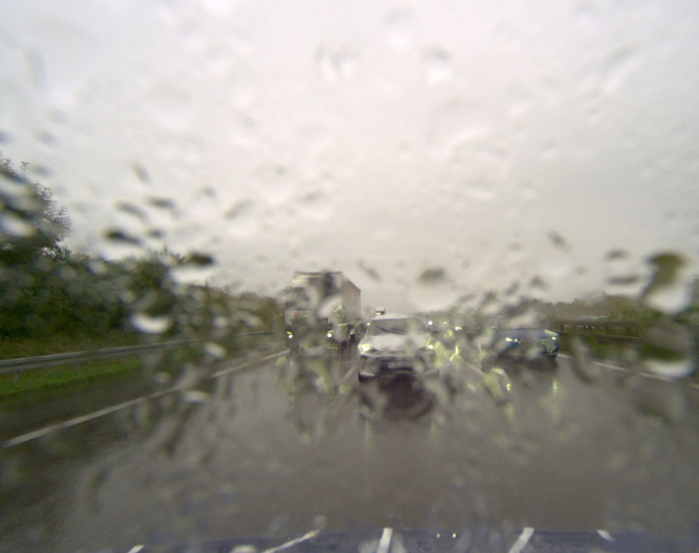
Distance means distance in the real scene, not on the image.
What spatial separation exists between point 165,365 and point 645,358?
644 inches

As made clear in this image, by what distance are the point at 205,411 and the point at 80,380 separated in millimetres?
6617

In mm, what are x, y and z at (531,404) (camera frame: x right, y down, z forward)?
(3313, 2306, 7054)

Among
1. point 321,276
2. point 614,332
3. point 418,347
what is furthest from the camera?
point 321,276

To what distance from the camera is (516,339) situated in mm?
12608

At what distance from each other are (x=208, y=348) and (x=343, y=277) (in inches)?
309

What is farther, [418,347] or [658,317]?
[658,317]

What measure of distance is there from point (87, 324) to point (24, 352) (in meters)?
3.24

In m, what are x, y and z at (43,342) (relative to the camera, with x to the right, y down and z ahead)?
(-11.07, 2.52, 16.24)

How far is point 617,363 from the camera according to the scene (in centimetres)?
1198

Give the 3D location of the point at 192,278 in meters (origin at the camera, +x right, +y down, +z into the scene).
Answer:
(-9.83, 0.28, 27.91)

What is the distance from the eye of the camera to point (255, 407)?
8.01 meters

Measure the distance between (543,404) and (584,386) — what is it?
7.46 ft

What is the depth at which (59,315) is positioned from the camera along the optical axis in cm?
1681

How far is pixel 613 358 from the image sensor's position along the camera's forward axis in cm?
1208

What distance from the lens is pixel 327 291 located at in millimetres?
19965

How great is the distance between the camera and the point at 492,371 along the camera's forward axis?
36.6 feet

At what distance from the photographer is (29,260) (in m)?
15.8

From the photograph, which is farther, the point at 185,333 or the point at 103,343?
the point at 185,333

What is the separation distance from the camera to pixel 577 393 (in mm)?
7817

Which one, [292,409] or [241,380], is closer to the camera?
[292,409]

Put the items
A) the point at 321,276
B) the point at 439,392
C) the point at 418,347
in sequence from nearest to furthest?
the point at 439,392, the point at 418,347, the point at 321,276

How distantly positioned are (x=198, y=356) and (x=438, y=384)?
1315cm
